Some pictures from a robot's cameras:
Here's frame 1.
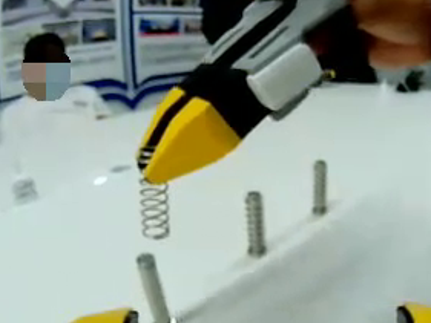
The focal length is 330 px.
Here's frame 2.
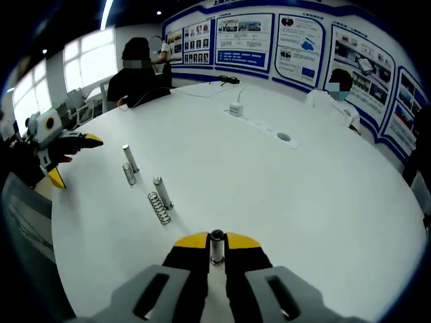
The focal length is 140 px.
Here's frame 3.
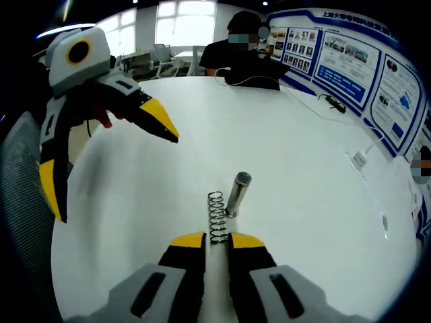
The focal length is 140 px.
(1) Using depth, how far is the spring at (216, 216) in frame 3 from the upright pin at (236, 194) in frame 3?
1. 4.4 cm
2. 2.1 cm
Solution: 1.
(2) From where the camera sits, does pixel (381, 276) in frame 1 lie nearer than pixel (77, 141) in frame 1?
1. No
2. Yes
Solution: 2.
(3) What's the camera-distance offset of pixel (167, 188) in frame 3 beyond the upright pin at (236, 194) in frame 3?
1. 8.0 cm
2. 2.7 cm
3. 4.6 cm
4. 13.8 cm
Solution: 3.
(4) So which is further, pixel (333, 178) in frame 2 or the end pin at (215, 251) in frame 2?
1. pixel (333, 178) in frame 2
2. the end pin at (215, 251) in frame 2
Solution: 1.
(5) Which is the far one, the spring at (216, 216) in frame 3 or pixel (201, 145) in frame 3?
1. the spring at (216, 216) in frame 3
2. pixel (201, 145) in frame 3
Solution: 2.
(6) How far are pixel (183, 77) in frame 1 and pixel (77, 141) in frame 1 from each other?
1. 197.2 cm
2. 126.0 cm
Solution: 1.
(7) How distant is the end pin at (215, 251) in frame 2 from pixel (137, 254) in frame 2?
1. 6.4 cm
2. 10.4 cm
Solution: 2.
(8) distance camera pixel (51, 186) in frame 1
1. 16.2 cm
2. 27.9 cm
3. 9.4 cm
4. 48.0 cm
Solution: 4.
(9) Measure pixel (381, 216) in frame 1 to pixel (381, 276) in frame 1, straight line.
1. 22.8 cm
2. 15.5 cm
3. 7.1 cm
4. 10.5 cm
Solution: 4.
